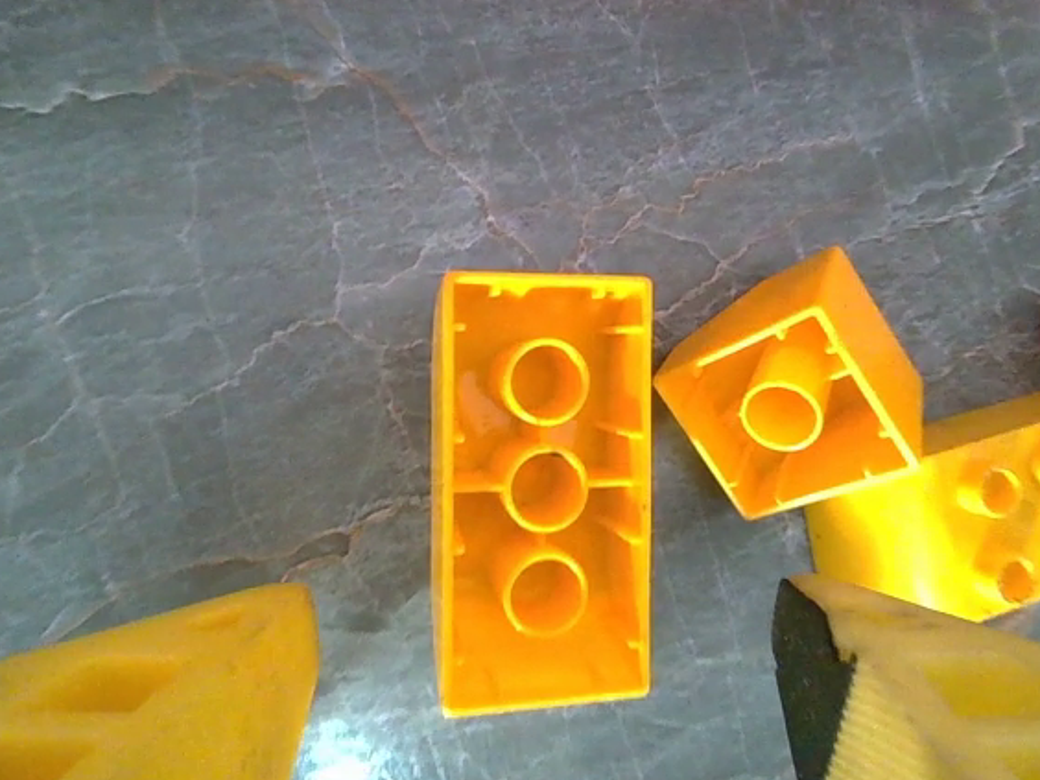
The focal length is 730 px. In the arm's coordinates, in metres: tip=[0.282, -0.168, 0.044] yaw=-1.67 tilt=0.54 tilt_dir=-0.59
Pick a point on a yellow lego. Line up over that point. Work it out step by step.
Yellow lego: pixel (791, 391)
Spot straight below the gripper: (515, 583)
Gap right in the picture ≈ 0.048 m
Gap up in the picture ≈ 0.028 m
Picture right, in the arm's axes = (cos(yaw), sin(yaw)) = (cos(-1.67), sin(-1.67)) = (-0.099, -0.995)
Picture up, in the arm's axes = (-sin(yaw), cos(yaw)) = (0.995, -0.099)
Move = gap right · picture right + gap up · picture up = 0.048 · (-0.099, -0.995) + 0.028 · (0.995, -0.099) = (0.023, -0.051) m
Goal = tip + move = (0.282, -0.168) + (0.023, -0.051) = (0.305, -0.219) m
Distance to move = √(0.023² + (-0.051)²) = 0.056 m
Already lined up (within 0.02 m)? 0.056 ≥ 0.02, so no
